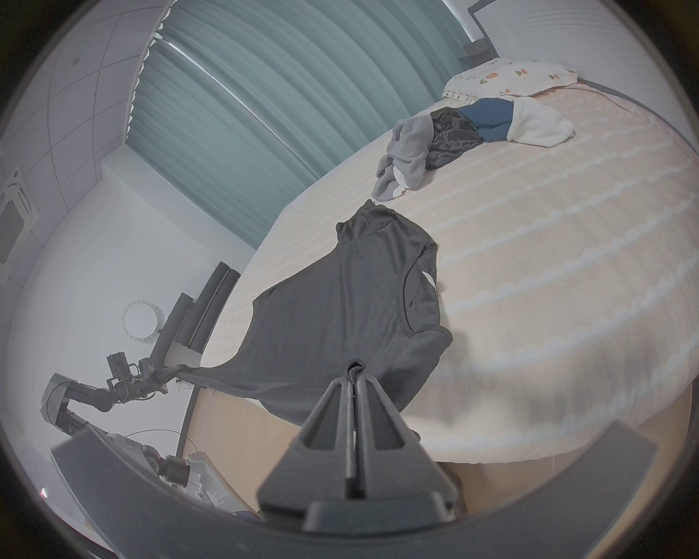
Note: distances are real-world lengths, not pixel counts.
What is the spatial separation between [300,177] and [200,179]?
1340 mm

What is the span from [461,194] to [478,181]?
0.160 feet

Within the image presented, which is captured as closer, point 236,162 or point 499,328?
point 499,328

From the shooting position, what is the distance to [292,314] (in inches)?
17.55

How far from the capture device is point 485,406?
0.440 ft

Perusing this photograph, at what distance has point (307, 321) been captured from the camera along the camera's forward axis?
390mm

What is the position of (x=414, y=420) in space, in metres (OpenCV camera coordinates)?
(0.071, 0.153, 0.169)

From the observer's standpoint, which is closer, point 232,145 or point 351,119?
point 351,119

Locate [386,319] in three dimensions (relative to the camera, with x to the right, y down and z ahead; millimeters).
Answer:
(54, 57, 266)

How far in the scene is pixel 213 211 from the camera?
2133mm

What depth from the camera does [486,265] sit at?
212 millimetres

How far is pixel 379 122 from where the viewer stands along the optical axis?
3.930 feet

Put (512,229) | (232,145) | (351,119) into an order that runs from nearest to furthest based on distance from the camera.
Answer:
1. (512,229)
2. (351,119)
3. (232,145)

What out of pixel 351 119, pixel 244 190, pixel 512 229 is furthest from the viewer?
pixel 244 190

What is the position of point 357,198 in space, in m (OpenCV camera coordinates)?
(0.029, -0.270, 0.602)

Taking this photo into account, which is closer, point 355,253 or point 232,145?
point 355,253

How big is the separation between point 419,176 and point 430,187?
0.035 metres

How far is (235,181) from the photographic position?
1.761 meters

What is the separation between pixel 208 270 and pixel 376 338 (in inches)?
106.32

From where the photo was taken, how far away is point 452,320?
0.207m

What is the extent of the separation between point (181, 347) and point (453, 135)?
2.995 m

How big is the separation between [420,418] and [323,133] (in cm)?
181.7

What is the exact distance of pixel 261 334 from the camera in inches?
19.67
